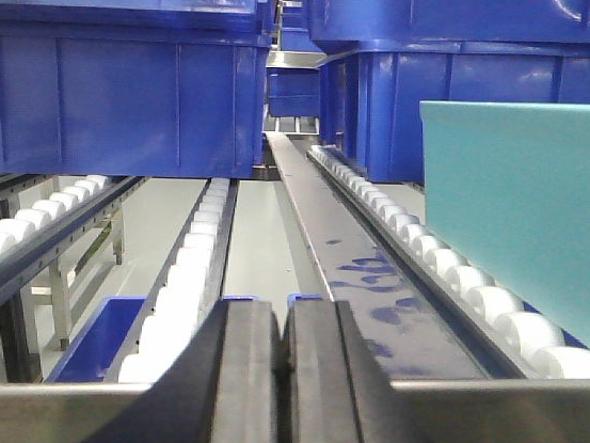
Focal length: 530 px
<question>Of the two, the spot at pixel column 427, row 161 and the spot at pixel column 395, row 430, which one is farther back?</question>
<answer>the spot at pixel column 427, row 161</answer>
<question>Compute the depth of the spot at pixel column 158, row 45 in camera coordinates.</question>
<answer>59.5 cm</answer>
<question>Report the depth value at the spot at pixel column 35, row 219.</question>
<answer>44.3 cm</answer>
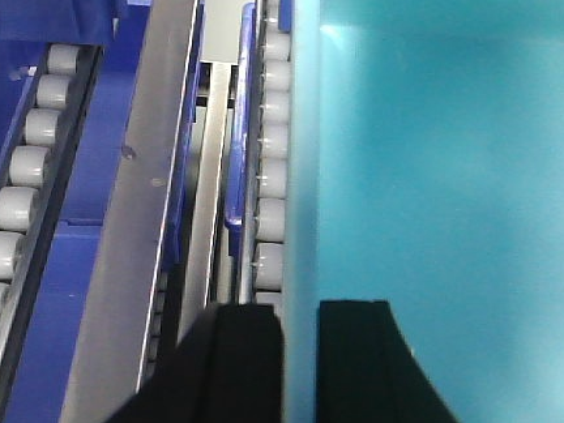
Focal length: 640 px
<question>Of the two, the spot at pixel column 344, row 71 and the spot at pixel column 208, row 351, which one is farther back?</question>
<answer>the spot at pixel column 344, row 71</answer>
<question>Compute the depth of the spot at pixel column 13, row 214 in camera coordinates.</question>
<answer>43.5 cm</answer>
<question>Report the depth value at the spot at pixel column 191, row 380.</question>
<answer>9.0 cm</answer>
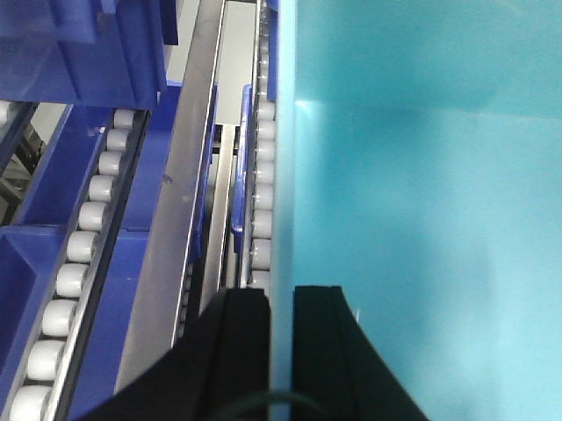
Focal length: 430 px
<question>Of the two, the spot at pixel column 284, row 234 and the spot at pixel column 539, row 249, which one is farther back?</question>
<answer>the spot at pixel column 539, row 249</answer>
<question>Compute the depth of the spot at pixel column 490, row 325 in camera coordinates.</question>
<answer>19.5 cm</answer>
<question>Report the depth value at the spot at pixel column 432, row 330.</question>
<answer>19.7 cm</answer>
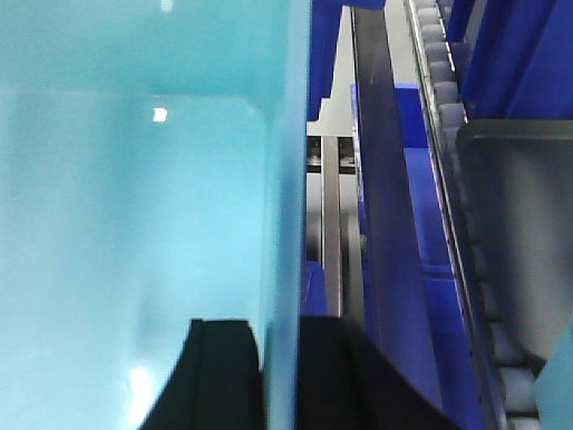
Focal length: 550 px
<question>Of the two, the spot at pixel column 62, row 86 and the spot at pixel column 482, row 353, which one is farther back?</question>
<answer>the spot at pixel column 482, row 353</answer>
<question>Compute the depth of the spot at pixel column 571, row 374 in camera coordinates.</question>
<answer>32.6 cm</answer>
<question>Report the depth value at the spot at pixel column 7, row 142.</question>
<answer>23.2 cm</answer>
